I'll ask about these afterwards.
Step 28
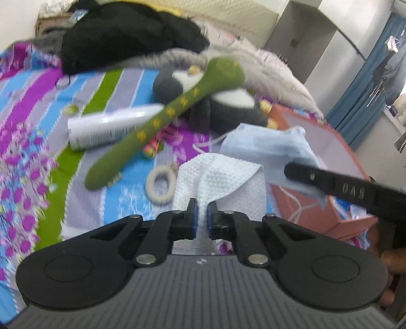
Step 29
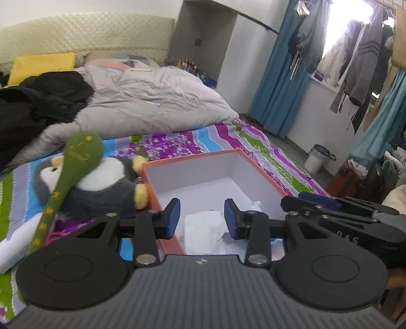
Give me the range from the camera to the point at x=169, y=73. 122.2cm
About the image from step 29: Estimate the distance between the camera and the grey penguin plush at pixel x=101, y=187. 37.1cm
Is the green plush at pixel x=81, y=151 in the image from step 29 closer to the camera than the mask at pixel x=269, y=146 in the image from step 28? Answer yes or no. no
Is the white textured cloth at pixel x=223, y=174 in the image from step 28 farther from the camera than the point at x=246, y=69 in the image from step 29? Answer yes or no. no
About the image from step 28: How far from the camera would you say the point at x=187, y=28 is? 79.3cm
